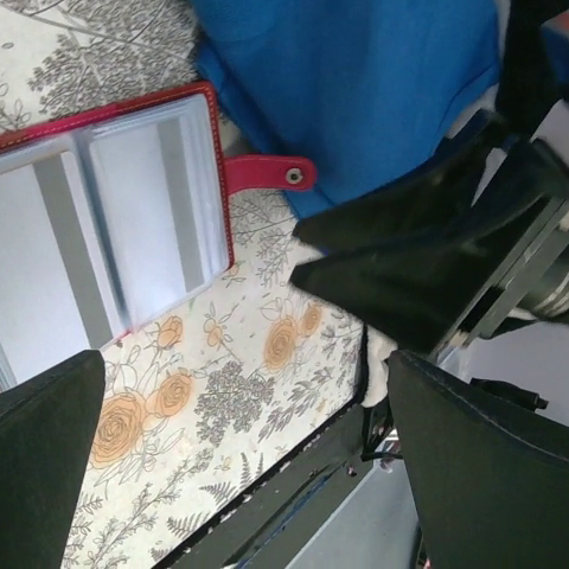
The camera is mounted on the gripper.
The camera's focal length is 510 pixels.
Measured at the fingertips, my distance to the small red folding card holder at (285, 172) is 0.166 m.
